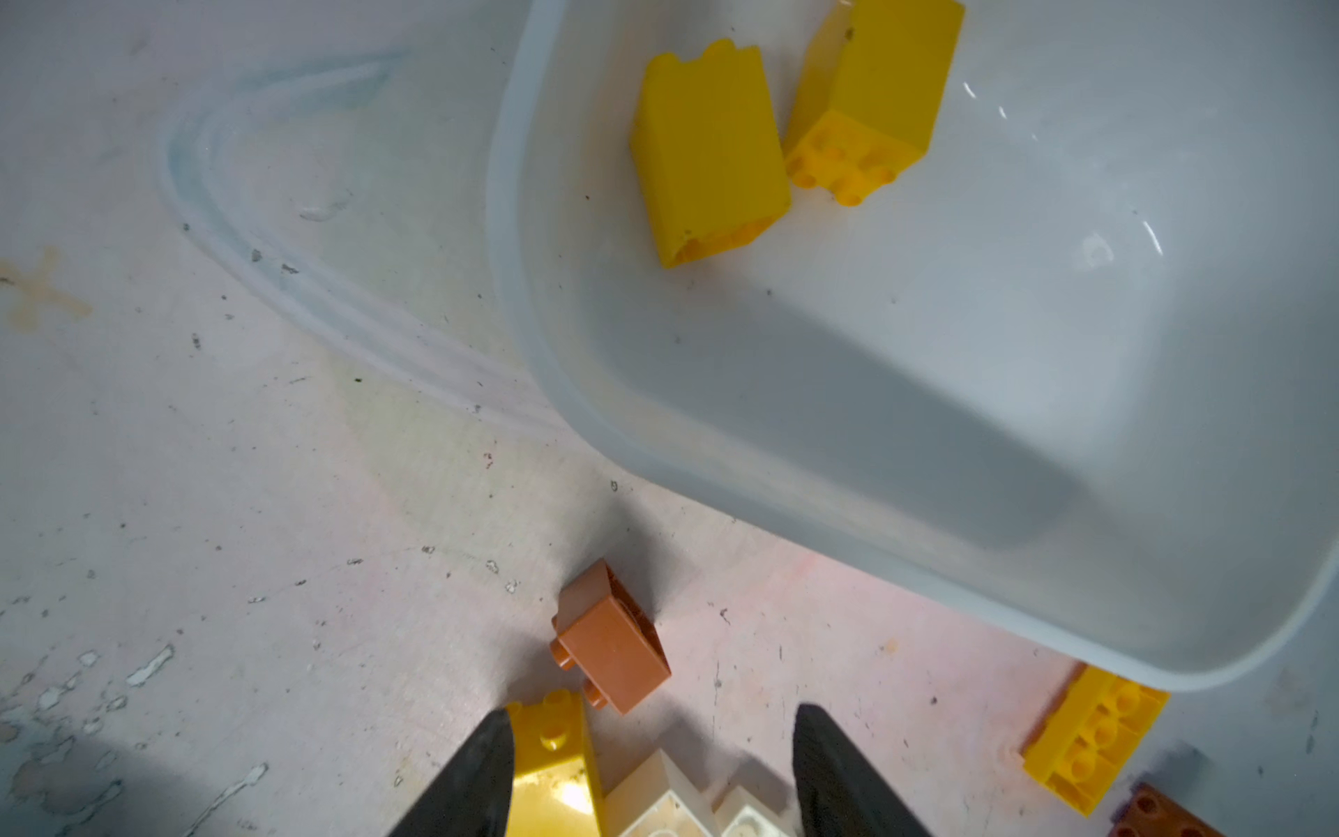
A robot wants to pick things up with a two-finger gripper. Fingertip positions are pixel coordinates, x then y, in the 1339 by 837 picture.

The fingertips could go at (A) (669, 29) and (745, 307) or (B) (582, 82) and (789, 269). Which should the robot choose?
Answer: A

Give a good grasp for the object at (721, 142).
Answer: [[649, 15], [750, 319]]

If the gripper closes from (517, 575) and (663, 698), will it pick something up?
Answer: Yes

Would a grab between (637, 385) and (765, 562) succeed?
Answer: No

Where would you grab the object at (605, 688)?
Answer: [[550, 508], [664, 722]]

